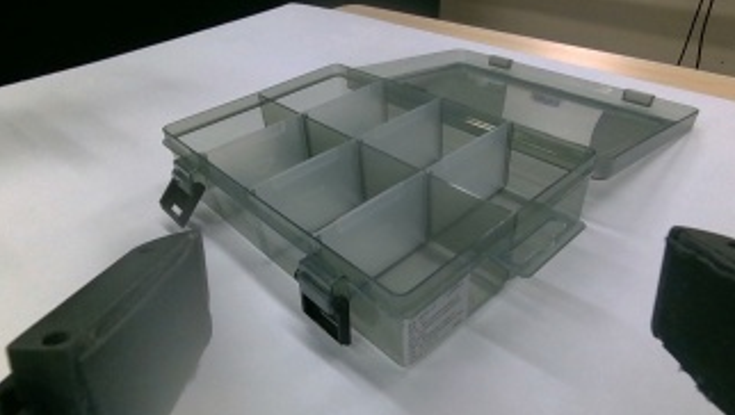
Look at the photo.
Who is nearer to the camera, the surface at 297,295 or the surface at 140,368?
the surface at 140,368
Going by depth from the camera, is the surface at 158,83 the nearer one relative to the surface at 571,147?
no
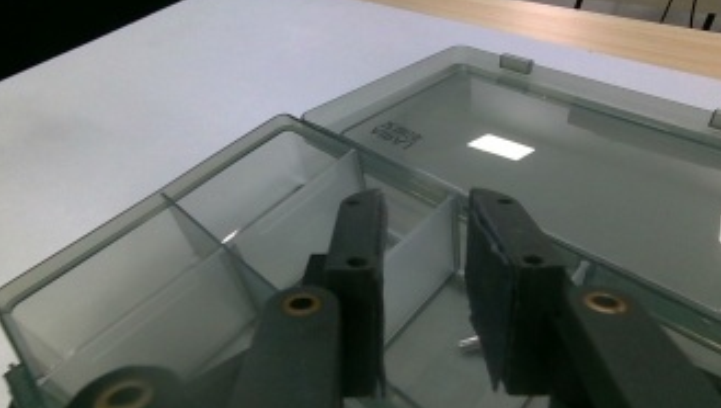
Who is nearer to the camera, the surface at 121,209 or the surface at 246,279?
the surface at 246,279
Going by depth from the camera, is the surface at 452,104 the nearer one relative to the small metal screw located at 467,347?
no
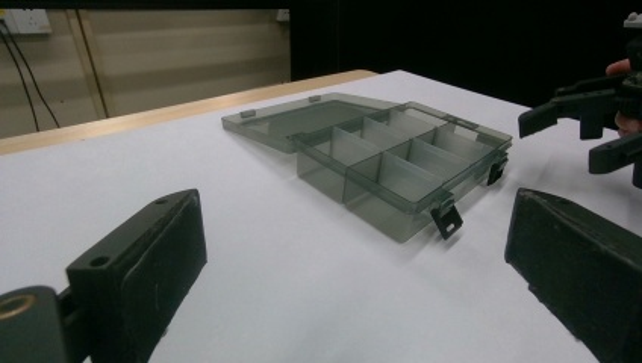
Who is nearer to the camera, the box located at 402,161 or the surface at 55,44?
the box located at 402,161
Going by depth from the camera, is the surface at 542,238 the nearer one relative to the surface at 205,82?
yes
